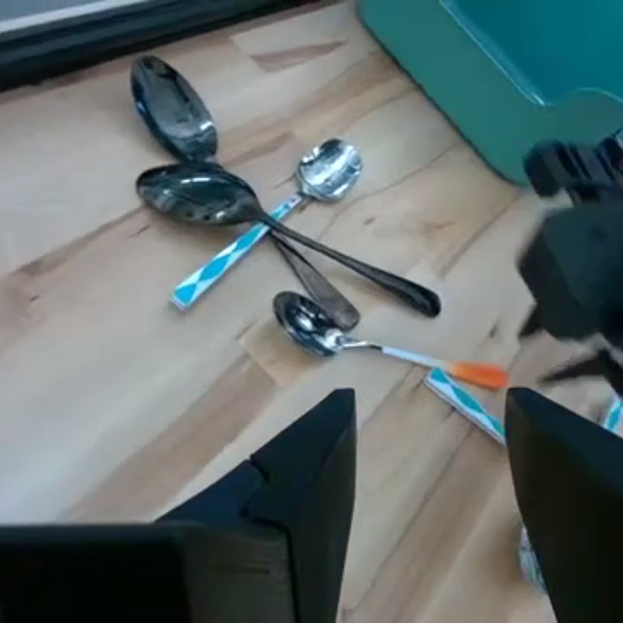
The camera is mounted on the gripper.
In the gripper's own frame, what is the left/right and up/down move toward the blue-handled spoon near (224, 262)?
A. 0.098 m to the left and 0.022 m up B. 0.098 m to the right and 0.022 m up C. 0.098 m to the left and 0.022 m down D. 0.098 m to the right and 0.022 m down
C
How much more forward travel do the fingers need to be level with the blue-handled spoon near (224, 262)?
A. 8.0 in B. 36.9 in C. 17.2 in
A
